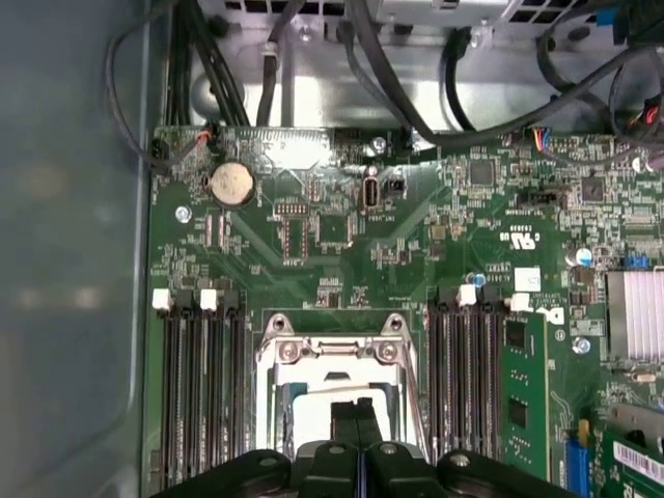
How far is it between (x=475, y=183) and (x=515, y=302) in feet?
0.206

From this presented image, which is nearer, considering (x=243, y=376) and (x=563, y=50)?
(x=243, y=376)

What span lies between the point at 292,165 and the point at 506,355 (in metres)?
0.135

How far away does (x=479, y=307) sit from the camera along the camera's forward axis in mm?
192

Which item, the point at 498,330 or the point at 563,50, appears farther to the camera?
the point at 563,50

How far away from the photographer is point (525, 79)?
0.225m

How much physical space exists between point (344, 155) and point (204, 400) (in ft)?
0.442

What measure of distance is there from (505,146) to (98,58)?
186 mm

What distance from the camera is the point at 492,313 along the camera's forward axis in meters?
0.194

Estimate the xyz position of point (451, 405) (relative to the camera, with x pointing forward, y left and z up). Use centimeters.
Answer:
(19.4, -5.8, -7.2)

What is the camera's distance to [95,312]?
6.07 inches

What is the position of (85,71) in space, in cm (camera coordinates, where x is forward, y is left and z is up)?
(14.5, 8.7, 6.5)

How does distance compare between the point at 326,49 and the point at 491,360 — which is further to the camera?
the point at 326,49

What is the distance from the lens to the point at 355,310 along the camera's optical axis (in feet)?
0.649

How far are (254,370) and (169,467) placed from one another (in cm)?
5.8

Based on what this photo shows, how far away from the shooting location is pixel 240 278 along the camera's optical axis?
197 mm

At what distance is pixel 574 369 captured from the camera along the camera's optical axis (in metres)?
0.201

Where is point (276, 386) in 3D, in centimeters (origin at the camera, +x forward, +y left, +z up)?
(19.0, 2.5, -6.2)

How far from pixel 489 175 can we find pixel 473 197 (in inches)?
0.55

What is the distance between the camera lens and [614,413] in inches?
6.94

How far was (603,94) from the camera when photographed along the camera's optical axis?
21.5 centimetres
